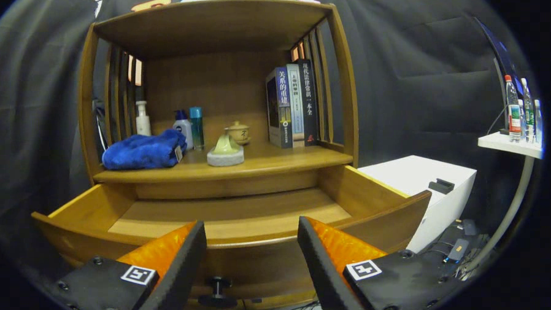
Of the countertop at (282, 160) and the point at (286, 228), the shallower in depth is the point at (286, 228).
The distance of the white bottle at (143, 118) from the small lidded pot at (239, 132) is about 31.5 cm.
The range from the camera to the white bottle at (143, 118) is 51.7 cm.
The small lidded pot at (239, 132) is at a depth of 61.1 cm.
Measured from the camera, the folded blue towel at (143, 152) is 34.7 cm away.
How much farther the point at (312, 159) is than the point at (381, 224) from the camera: 23.5 cm.
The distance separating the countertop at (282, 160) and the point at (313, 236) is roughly 30.6 cm.
